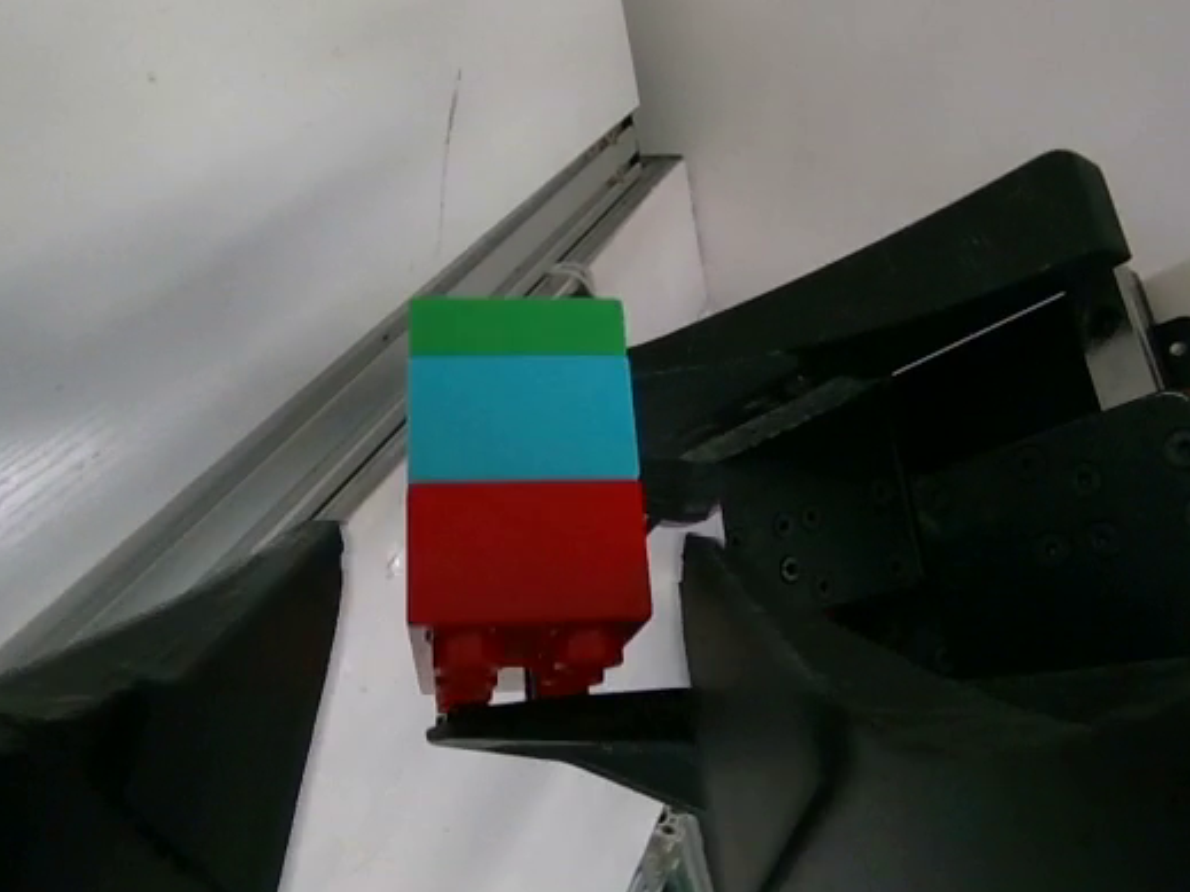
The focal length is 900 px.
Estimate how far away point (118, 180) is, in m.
0.31
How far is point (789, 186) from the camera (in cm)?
69.3
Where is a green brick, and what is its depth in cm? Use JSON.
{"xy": [445, 324], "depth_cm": 13.2}
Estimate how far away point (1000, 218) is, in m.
0.15
